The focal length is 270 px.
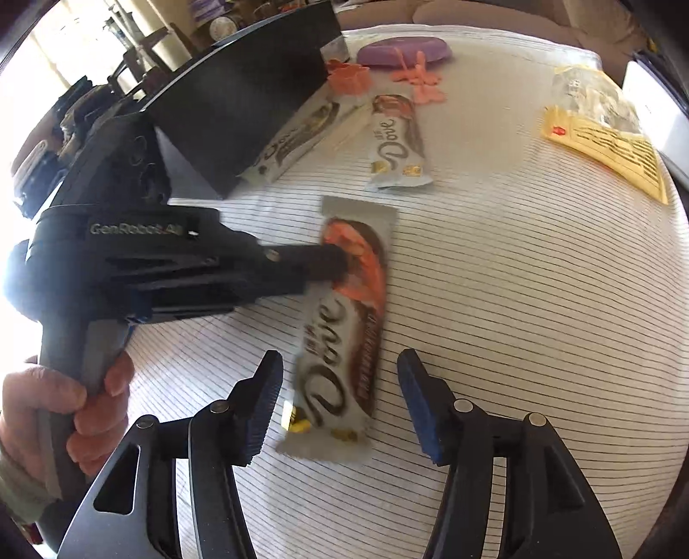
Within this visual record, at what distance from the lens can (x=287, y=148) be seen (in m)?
0.210

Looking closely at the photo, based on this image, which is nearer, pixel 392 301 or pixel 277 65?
pixel 392 301

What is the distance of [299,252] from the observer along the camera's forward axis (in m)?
0.121

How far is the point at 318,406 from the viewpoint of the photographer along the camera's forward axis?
0.409ft

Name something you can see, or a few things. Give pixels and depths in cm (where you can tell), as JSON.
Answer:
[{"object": "black box", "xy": [241, 102], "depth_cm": 19.3}, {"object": "purple case", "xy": [404, 51]}, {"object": "yellow packet", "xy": [603, 141]}, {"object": "larger Dove bag", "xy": [296, 137], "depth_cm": 21.3}]

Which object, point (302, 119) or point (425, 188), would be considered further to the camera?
point (302, 119)

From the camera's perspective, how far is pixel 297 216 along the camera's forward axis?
0.602ft

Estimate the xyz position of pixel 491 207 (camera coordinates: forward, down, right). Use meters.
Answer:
(0.142, -0.049, 0.096)

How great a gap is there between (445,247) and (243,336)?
132 millimetres

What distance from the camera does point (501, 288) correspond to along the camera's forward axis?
0.401ft

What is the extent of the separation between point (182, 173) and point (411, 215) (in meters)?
0.197

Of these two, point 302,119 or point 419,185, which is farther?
point 302,119

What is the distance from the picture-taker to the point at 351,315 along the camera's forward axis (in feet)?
0.445

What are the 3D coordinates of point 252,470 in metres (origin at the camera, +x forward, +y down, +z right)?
(0.118, 0.106, -0.049)

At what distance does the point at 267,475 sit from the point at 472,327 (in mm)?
136

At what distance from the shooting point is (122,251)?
6.4cm

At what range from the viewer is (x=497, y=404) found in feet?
0.330

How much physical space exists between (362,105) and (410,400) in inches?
10.31
